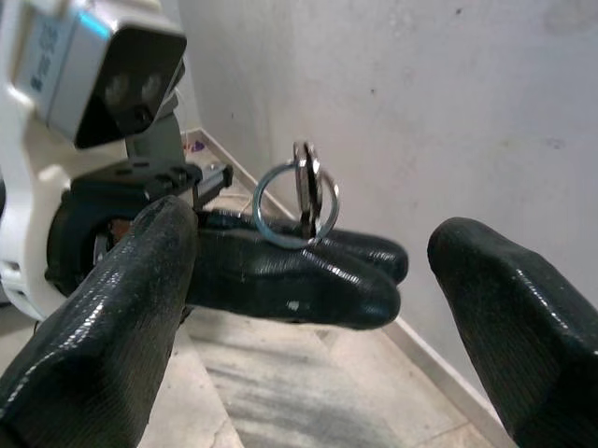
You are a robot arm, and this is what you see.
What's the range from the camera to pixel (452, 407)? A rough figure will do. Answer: 896mm
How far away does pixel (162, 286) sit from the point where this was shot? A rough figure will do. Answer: 73mm
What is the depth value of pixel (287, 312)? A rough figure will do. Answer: 113mm
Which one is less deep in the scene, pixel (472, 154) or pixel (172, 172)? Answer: Pixel (172, 172)
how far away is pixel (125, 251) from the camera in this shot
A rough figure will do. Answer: 73mm
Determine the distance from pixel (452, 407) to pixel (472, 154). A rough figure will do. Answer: 607mm
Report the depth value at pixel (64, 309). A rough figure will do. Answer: 61mm
